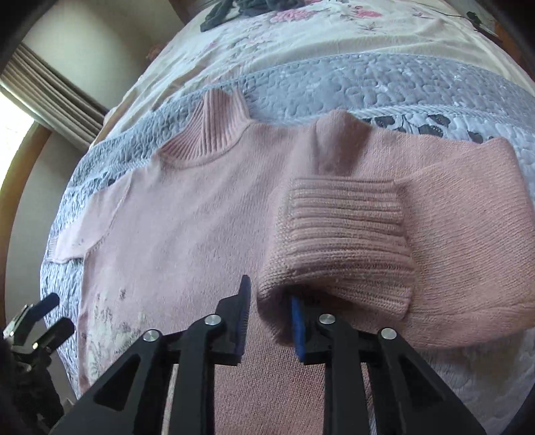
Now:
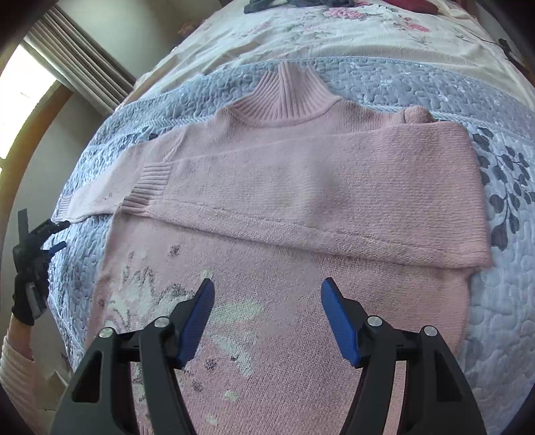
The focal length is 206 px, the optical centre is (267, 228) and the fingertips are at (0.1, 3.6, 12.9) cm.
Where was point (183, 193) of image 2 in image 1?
[127, 240]
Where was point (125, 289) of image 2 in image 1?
[97, 325]
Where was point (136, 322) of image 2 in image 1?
[103, 352]
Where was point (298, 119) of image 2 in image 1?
[215, 154]
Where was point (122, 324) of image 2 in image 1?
[96, 353]
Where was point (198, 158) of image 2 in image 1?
[140, 205]
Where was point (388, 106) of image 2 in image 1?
[309, 117]
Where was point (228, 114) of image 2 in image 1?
[158, 159]
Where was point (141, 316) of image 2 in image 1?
[106, 347]
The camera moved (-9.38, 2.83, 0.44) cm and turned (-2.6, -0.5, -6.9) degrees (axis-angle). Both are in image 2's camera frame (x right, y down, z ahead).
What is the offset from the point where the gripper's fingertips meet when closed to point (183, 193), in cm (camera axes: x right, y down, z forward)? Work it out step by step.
Same point in image 1: (127, 240)
Lens distortion: too large to triangulate
Depth ~ 25.0 cm
Right of the camera ~ -11.1 cm
Down from the camera ~ -4.6 cm
Offset = (right, down, depth) - fingertips = (-11.1, -4.6, 25.0) - (0.1, 3.6, 12.9) = (-11.2, -8.2, 12.1) cm
Between the fingers? no
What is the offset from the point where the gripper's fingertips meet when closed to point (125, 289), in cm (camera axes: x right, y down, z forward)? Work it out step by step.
Same point in image 1: (97, 325)
Lens distortion: too large to triangulate
Depth ~ 21.0 cm
Right of the camera ~ -18.3 cm
Down from the camera ~ 7.9 cm
Offset = (right, down, depth) - fingertips = (-18.3, 7.9, 21.0) - (0.1, 3.6, 12.9) = (-18.4, 4.3, 8.1) cm
Between the fingers? no
